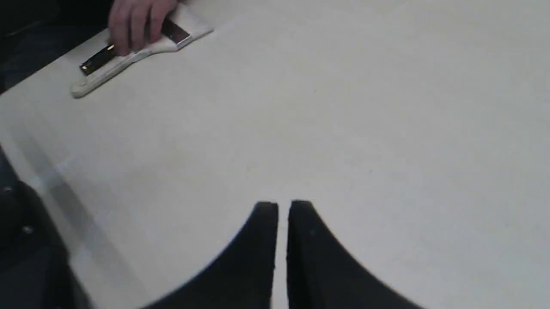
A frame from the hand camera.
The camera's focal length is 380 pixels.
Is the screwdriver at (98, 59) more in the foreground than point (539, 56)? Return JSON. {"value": false}
